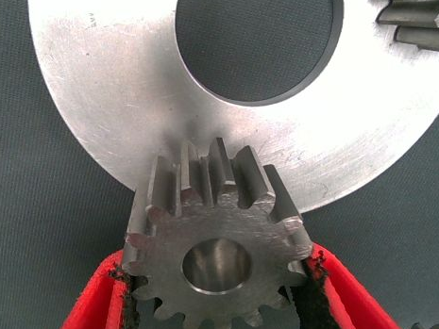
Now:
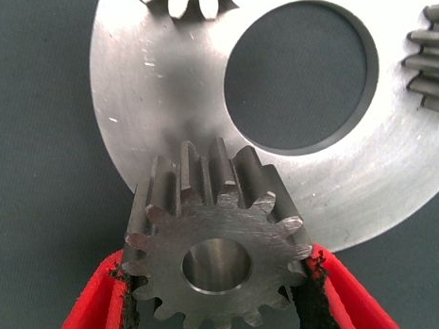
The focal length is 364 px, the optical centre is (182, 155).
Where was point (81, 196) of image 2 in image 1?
[42, 166]
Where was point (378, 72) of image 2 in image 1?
[343, 6]
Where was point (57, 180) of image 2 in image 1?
[14, 151]
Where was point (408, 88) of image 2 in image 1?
[377, 21]
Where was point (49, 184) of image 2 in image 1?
[7, 155]
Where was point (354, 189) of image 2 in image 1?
[329, 139]
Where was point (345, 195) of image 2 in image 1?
[319, 146]
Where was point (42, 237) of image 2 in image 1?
[7, 212]
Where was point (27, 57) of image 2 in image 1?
out of view
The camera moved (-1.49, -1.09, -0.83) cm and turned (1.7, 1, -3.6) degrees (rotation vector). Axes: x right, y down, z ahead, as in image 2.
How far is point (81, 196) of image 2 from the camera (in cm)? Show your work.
In image 1: (42, 166)
Lens distortion: small
Without the rotation = (42, 166) rotated by (-1.7, -1, 3.6) degrees = (34, 168)
Disparity in x = 34 - 81 = -47 px
Pixels from centre = 34 - 182 = -148 px
Depth = (focal length * move right - pixels from centre * move ahead) / disparity = (364 * (-1.49) - (-148) * (-0.83)) / (-47) = (-542.36 - 122.84) / (-47) = -665.2 / (-47) = 14.2 cm
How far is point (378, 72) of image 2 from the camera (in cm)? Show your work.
In image 1: (343, 6)
Lens distortion: small
Without the rotation = (343, 6) rotated by (-1.7, -1, 3.6) degrees = (342, 29)
Disparity in y = 29 - 72 = -43 px
Pixels from centre = 29 - 155 = -126 px
Depth = (focal length * move down - pixels from centre * move ahead) / disparity = (364 * (-1.09) - (-126) * (-0.83)) / (-43) = (-396.76 - 104.58) / (-43) = -501.34 / (-43) = 11.7 cm
